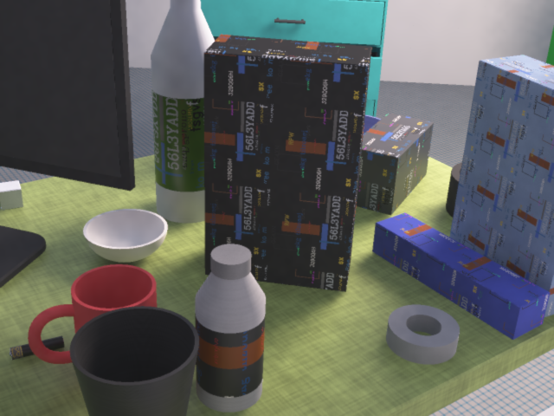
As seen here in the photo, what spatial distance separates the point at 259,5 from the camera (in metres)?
2.447

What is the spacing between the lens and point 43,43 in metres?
0.601

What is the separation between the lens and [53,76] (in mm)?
612

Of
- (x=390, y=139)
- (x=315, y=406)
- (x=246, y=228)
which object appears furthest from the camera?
(x=390, y=139)

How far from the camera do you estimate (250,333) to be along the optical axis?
563 millimetres

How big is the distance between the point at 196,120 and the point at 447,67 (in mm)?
3527

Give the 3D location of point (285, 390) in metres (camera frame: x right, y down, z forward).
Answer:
(0.007, 0.150, 0.617)

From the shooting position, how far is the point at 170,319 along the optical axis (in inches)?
21.95

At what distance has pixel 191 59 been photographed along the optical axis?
0.780 m

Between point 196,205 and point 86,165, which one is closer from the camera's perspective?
point 86,165

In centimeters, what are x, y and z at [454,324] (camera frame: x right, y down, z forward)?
(16.1, 10.5, 67.6)

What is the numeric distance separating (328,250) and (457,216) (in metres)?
0.168

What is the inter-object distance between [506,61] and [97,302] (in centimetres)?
45.0

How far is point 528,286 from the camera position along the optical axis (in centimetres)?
70.4

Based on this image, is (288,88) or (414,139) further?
(414,139)

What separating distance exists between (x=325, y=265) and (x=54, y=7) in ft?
1.130

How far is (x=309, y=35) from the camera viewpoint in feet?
8.145
